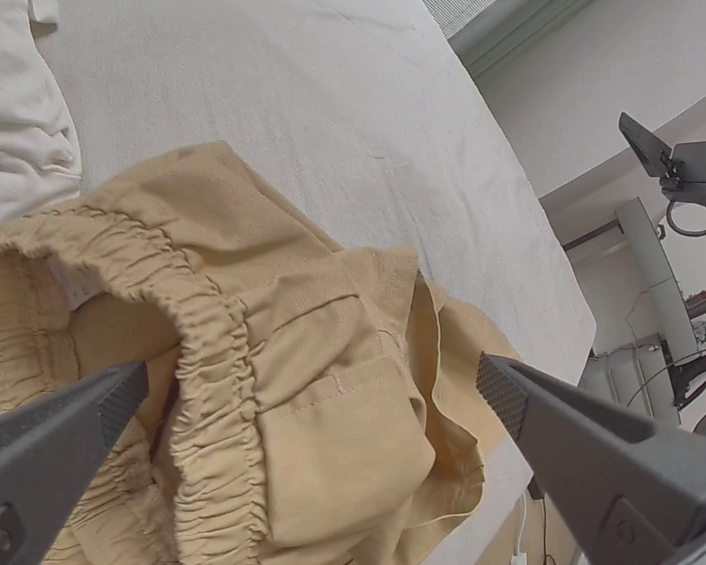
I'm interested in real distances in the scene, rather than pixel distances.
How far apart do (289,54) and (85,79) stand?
245mm

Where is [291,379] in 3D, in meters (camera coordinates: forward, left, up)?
(0.114, 0.019, -0.031)

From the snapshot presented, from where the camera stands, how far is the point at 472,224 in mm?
528

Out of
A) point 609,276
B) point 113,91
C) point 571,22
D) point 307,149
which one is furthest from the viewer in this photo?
point 609,276

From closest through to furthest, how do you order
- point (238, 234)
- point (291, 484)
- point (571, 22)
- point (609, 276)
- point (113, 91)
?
point (291, 484) → point (238, 234) → point (113, 91) → point (571, 22) → point (609, 276)

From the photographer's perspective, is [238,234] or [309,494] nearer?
[309,494]

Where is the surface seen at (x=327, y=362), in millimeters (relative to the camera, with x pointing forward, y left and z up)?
(122, 8, -27)

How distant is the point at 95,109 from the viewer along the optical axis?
0.565 feet

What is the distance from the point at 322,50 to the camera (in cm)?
40.1

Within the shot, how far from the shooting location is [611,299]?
217.4 cm

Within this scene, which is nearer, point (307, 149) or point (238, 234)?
point (238, 234)

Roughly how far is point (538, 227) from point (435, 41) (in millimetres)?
669

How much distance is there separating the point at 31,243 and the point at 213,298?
0.067m

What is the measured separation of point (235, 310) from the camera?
105 mm

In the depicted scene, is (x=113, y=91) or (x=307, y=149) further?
(x=307, y=149)

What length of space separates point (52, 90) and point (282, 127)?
20.0 cm

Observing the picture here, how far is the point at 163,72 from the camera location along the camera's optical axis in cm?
21.7

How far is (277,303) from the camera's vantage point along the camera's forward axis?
12.1 centimetres

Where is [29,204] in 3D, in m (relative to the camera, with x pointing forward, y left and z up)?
(0.132, 0.163, 0.029)

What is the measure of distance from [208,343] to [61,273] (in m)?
0.109

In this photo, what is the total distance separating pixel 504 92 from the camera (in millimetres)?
1731

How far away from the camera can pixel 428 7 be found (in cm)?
129.2

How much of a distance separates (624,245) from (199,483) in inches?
104.47
